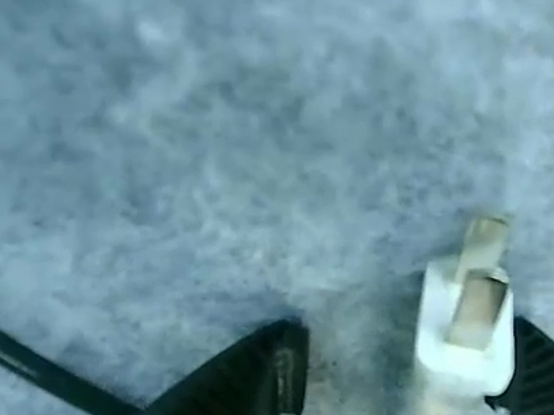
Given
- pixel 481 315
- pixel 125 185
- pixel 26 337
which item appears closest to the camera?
pixel 481 315

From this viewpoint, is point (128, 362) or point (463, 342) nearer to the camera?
point (463, 342)

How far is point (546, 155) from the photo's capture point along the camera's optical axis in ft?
0.348

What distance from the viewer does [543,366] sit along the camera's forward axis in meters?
0.100

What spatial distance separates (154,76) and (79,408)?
83 mm

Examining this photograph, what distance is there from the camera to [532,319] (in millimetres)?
128

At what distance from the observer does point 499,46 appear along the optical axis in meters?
0.096

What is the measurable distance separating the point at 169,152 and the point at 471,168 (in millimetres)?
55

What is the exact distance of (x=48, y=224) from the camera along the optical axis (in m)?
0.123

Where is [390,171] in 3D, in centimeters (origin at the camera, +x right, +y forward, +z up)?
(2.1, 11.1, 0.7)

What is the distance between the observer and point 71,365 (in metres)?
0.146

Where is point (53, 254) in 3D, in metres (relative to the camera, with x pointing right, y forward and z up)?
(-0.043, 0.127, -0.009)

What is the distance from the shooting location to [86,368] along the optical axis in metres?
0.146

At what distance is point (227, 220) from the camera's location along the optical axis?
0.120 m

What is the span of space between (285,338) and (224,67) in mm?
52

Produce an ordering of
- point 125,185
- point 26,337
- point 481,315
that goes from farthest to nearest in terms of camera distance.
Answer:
1. point 26,337
2. point 125,185
3. point 481,315

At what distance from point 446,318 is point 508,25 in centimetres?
5.0

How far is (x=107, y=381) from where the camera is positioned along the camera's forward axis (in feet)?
0.489

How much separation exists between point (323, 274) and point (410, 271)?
0.059ft

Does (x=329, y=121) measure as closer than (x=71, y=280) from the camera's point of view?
Yes

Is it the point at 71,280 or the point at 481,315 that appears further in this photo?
the point at 71,280

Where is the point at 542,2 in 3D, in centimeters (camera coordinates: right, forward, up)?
(4.1, 9.2, 3.2)
